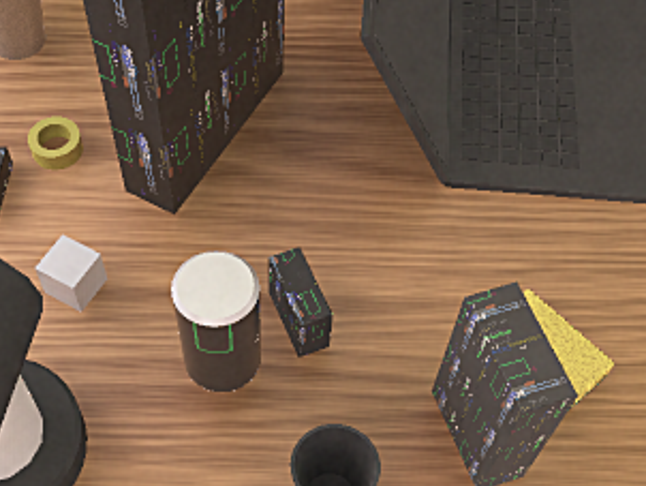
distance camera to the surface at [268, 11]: 0.886 meters
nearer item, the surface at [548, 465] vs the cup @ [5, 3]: the surface at [548, 465]
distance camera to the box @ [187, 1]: 0.734 meters
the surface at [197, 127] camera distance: 0.848 meters
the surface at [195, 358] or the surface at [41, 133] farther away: the surface at [41, 133]
